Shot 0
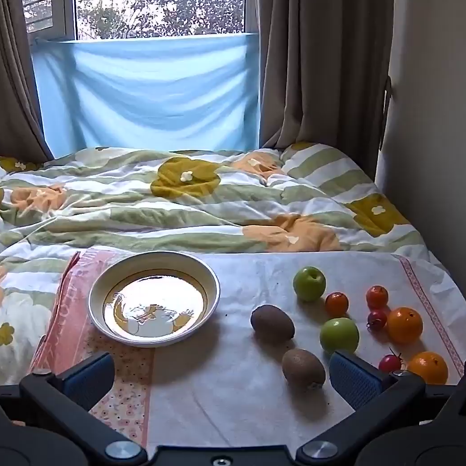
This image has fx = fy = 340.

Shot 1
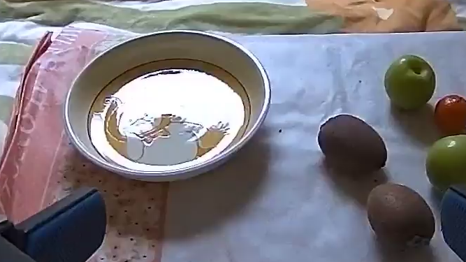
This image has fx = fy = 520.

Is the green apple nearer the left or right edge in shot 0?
Right.

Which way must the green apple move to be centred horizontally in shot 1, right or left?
Left.

